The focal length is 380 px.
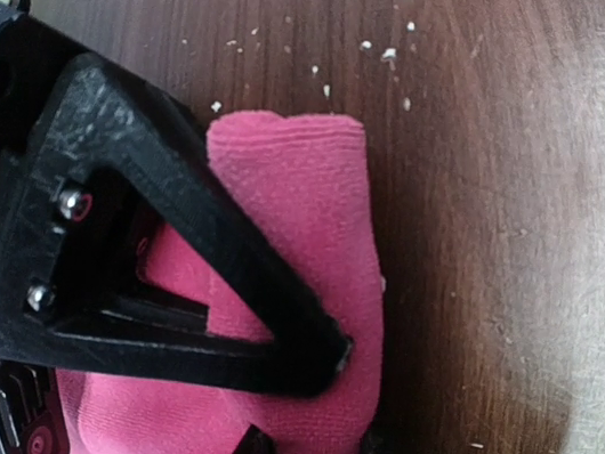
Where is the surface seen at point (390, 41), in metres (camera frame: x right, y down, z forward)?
(0.023, -0.049, 0.092)

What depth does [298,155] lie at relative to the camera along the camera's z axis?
0.071 m

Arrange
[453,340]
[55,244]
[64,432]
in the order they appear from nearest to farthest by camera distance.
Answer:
[55,244] → [453,340] → [64,432]

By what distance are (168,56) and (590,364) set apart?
16.6 centimetres

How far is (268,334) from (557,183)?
2.82 inches

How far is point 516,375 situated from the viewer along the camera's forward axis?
7.5cm

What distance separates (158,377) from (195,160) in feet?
0.147

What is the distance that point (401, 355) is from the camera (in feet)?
0.291

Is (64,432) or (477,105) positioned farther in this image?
(64,432)

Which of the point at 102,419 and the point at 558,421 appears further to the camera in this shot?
the point at 102,419

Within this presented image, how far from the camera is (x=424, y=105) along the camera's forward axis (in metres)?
0.088

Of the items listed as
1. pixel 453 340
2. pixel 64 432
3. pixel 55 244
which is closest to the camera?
pixel 55 244

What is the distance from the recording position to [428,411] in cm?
8.5

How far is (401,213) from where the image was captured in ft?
0.296

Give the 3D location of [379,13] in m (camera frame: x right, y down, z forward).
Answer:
(0.021, -0.059, 0.093)

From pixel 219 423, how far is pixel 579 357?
9.6cm

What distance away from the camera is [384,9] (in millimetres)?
93

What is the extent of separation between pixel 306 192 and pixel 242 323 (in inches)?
1.19

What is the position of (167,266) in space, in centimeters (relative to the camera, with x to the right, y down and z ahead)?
(-4.0, 1.1, 10.8)

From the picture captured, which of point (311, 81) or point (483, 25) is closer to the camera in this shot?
point (483, 25)

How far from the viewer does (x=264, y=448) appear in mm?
76

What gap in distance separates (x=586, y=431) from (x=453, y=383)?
37 mm

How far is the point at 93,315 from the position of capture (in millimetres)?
77
